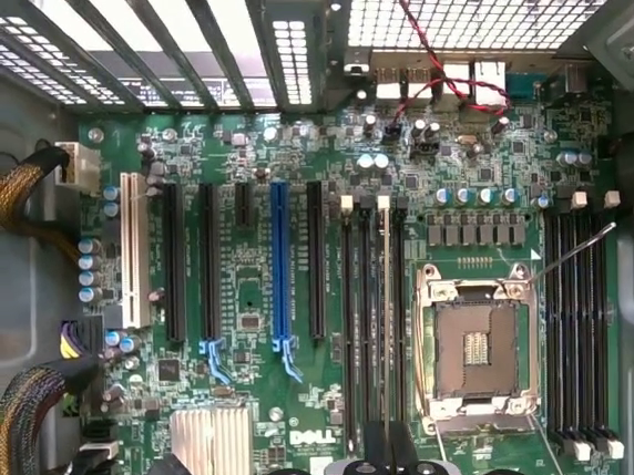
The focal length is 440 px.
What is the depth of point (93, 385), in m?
0.25
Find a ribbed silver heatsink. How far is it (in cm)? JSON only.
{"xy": [211, 444], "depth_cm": 25.2}
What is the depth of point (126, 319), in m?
0.24
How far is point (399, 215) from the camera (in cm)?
25.3
